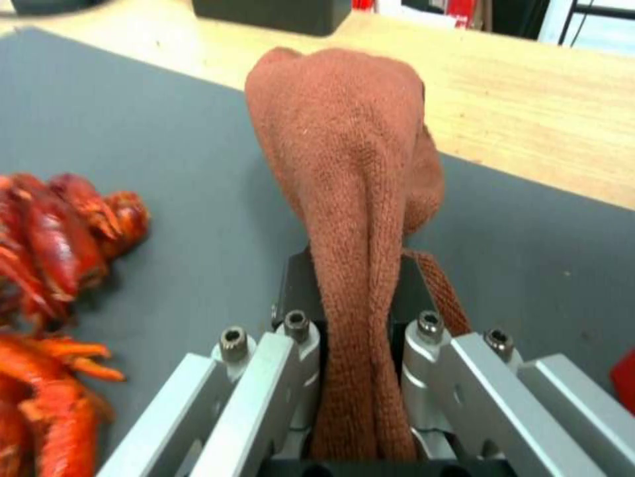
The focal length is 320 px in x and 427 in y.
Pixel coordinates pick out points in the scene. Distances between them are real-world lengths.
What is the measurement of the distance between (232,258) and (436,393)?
16.8 centimetres

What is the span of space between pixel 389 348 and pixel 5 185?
20.5cm

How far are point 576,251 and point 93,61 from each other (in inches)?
21.81

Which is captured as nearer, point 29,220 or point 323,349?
point 323,349

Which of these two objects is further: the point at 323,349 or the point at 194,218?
the point at 194,218

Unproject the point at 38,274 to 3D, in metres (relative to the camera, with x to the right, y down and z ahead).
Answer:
(-0.145, 0.013, 0.166)

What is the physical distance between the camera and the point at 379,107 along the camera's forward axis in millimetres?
118

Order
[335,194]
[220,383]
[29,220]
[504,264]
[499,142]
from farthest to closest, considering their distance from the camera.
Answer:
[499,142] > [504,264] > [29,220] > [335,194] > [220,383]

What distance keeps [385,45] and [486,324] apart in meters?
0.34

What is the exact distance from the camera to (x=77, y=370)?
0.530 feet

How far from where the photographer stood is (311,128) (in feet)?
0.39

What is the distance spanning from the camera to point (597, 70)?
377 millimetres

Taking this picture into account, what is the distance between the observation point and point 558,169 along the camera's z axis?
27.7cm

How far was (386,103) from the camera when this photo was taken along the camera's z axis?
4.76 inches

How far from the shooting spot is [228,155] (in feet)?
0.97

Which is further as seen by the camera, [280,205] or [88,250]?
[280,205]

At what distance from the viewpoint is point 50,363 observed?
0.496 ft

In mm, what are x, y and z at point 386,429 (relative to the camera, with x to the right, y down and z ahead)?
(19, 40, 90)

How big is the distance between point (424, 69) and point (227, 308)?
0.33 meters

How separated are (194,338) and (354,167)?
5.22 inches

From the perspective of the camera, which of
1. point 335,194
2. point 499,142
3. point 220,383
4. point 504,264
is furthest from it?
point 499,142

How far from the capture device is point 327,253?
103 millimetres

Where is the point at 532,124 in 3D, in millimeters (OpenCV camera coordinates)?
(211, -86, 317)
